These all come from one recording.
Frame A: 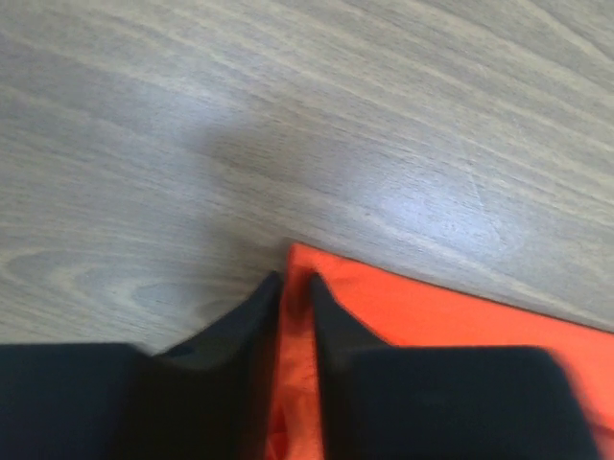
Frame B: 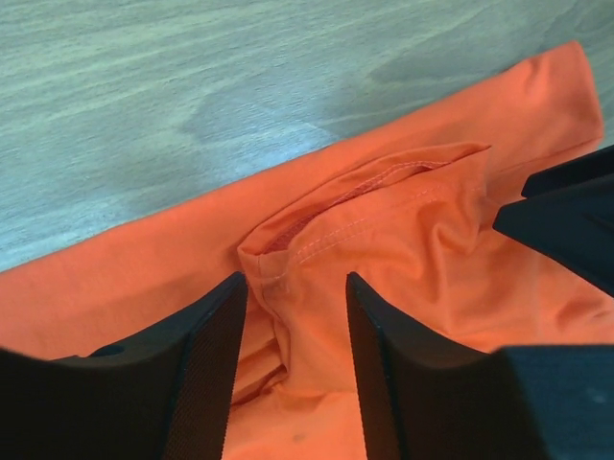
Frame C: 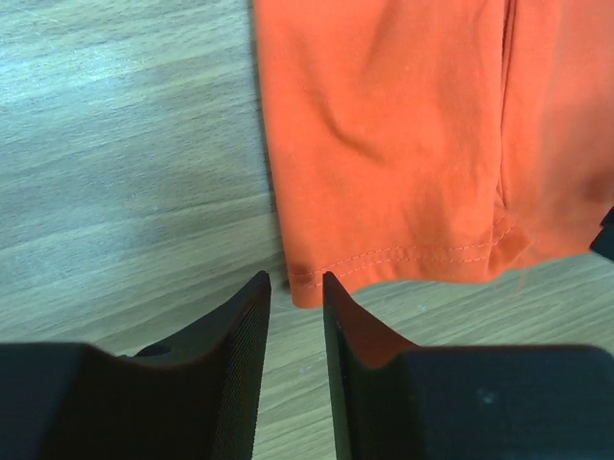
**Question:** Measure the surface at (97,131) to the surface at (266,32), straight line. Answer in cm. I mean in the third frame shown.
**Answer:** 6.9

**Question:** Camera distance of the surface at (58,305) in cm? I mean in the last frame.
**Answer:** 15.0

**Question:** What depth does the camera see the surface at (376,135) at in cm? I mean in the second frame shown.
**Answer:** 20.7

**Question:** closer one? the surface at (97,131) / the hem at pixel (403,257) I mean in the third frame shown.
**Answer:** surface at (97,131)

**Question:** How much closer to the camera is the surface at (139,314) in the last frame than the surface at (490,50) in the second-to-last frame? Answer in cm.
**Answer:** 7.4

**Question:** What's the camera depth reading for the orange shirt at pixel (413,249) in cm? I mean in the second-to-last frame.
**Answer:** 20.2

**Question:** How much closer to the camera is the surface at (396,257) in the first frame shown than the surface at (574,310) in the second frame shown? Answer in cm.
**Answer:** 7.0

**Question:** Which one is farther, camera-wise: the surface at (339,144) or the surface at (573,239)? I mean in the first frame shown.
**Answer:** surface at (573,239)

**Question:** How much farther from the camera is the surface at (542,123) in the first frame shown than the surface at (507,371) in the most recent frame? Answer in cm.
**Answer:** 12.8

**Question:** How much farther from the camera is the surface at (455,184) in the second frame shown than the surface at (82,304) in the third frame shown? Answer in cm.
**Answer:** 5.4

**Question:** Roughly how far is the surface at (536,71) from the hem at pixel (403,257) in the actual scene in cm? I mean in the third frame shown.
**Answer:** 10.1

